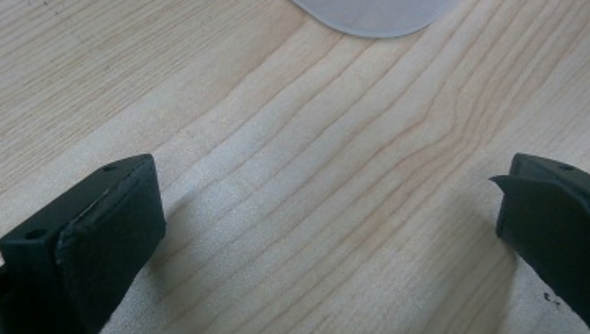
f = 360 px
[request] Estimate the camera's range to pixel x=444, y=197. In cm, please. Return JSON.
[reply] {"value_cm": 10.0}
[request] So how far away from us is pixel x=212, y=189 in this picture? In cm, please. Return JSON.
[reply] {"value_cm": 10.2}
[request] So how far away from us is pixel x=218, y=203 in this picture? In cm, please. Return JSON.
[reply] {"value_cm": 10.0}
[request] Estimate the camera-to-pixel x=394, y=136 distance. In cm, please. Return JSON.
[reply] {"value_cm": 10.8}
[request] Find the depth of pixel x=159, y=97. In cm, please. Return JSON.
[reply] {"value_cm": 11.5}
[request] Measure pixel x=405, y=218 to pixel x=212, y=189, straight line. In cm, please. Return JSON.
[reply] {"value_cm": 5.5}
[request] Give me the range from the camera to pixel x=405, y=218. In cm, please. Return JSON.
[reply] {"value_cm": 9.7}
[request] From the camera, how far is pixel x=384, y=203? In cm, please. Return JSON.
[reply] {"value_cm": 9.9}
